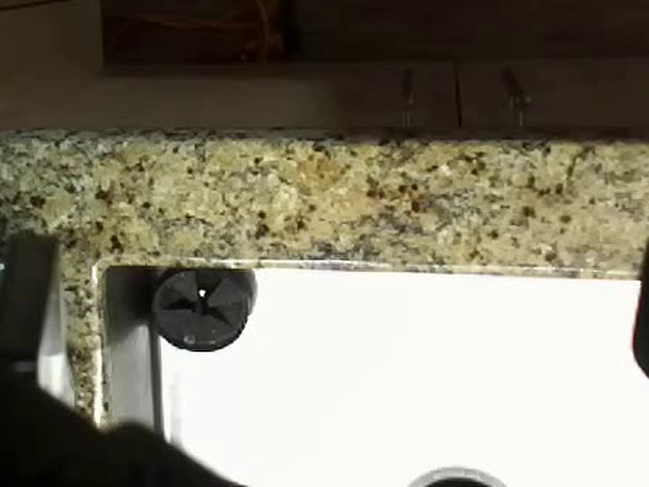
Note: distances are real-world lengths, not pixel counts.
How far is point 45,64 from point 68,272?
597 millimetres

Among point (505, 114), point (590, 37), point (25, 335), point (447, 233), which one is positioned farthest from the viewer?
point (590, 37)

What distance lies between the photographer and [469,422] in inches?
37.57

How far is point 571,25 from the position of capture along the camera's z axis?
1530 millimetres

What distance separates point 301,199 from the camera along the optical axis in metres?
0.744

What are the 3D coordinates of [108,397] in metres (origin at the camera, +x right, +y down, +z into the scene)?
(-0.175, 0.124, 0.850)

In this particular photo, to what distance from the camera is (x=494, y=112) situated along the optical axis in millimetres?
853

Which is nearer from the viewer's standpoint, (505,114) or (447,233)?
(447,233)

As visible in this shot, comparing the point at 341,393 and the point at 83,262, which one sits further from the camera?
the point at 341,393

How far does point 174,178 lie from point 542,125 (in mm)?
260

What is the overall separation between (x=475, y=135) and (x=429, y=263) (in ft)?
0.302

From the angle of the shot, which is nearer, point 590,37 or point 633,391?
point 633,391

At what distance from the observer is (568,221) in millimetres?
732

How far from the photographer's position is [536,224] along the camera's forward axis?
28.90 inches

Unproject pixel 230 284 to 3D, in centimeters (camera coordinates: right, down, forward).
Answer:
(-8.2, 3.4, 91.0)

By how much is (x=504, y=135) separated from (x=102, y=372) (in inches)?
13.94

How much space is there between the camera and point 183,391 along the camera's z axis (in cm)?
97.3

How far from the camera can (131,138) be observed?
2.435 feet

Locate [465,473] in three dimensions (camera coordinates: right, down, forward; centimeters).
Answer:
(11.7, 19.7, 96.8)

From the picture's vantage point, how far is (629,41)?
1525 mm

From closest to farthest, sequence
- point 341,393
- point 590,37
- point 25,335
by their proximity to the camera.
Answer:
point 25,335 → point 341,393 → point 590,37

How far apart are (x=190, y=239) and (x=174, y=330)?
0.185 metres

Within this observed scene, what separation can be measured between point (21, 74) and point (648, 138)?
28.84 inches
